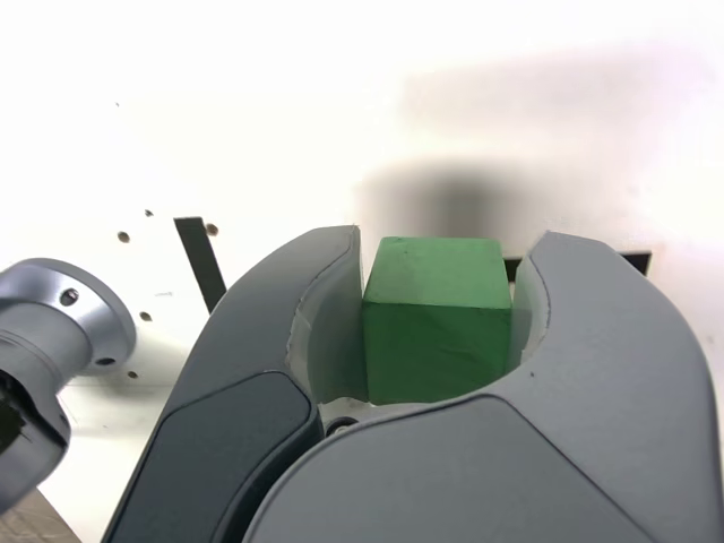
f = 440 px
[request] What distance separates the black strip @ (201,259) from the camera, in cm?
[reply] 29.6 cm
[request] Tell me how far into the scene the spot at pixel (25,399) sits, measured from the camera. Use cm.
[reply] 27.3 cm
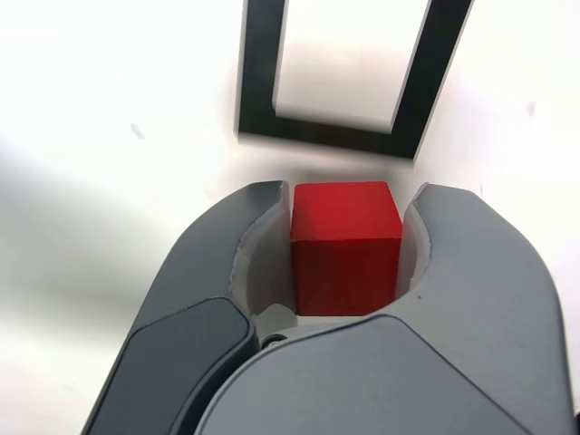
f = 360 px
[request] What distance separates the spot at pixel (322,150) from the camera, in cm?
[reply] 19.0 cm
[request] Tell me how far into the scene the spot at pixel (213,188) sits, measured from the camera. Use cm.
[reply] 20.4 cm
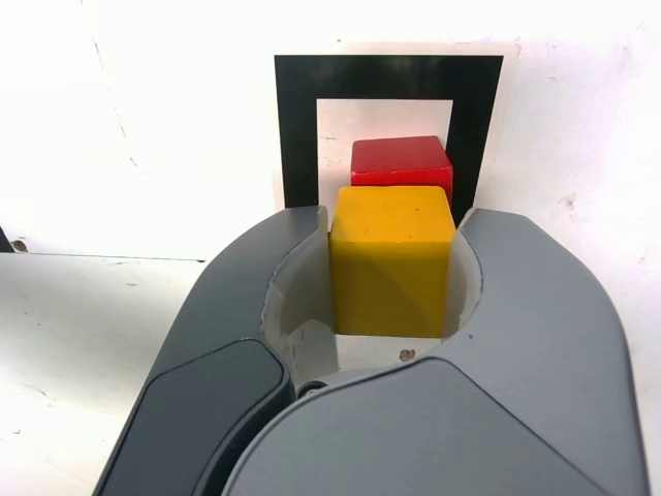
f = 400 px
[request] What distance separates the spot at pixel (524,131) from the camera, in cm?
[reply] 18.5 cm
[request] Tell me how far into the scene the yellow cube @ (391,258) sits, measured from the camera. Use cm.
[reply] 11.8 cm
